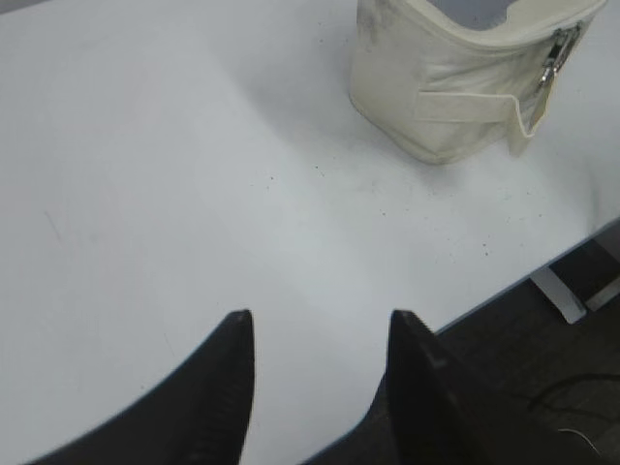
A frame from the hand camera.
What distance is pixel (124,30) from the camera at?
Approximately 54.3 centimetres
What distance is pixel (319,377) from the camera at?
Approximately 33.2 centimetres
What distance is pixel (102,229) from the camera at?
Approximately 39.7 centimetres
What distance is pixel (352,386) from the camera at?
Approximately 32.9 centimetres
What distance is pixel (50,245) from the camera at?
Approximately 38.7 centimetres
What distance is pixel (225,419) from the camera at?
Approximately 8.8 centimetres
